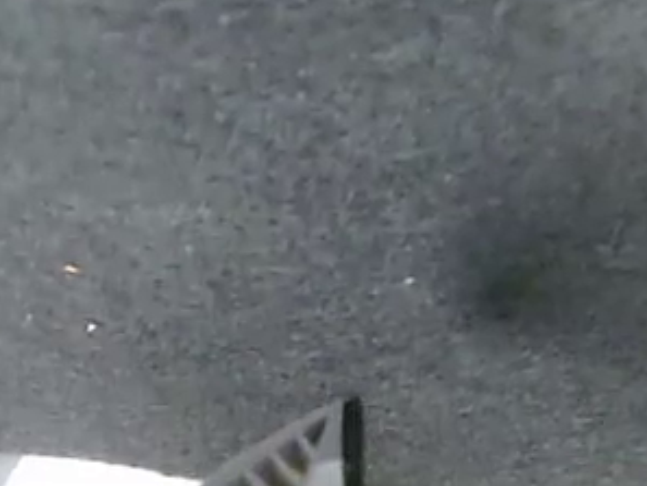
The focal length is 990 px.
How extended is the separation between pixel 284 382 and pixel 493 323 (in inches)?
1.56

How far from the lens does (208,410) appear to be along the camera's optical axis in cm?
17.5

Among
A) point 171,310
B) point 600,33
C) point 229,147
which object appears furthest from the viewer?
point 171,310

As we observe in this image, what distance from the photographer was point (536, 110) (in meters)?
0.113

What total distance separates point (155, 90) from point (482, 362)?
0.210 ft

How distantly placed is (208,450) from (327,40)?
0.322 ft

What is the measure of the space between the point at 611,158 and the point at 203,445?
0.101m

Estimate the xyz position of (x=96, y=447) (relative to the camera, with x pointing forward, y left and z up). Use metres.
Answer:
(0.193, 0.043, -0.039)

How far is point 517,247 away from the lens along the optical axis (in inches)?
5.13

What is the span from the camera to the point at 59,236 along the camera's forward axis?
0.482 feet

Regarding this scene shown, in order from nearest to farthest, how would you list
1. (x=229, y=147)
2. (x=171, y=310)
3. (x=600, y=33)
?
(x=600, y=33) → (x=229, y=147) → (x=171, y=310)

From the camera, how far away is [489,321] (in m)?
0.143

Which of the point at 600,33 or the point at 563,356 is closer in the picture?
the point at 600,33

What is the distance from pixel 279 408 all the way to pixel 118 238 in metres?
0.044

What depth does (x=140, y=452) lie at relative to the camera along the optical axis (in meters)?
0.191

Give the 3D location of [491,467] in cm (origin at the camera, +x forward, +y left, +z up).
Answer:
(17.2, -3.0, -4.0)

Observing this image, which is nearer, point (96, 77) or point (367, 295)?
point (96, 77)

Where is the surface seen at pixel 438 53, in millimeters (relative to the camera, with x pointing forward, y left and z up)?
(110, -13, 21)

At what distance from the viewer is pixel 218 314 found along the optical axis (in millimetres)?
153

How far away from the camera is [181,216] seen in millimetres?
138

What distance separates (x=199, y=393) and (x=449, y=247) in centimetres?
6.0

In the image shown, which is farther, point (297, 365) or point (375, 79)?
point (297, 365)

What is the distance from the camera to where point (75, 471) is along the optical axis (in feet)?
0.657
